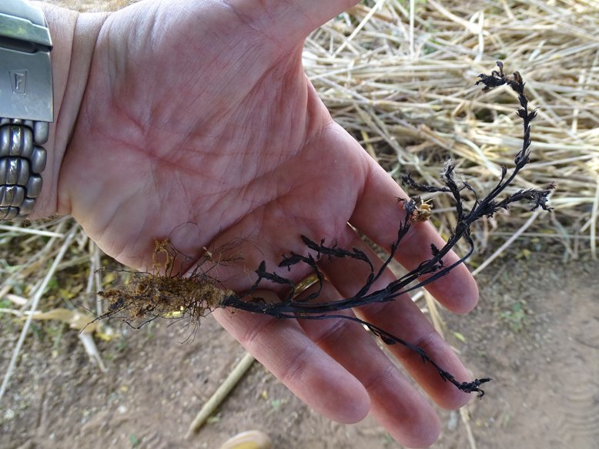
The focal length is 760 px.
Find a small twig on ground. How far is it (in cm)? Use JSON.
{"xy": [220, 393], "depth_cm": 71.4}
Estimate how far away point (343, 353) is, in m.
0.59
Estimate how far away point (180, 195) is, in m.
0.58
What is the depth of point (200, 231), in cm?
58.4
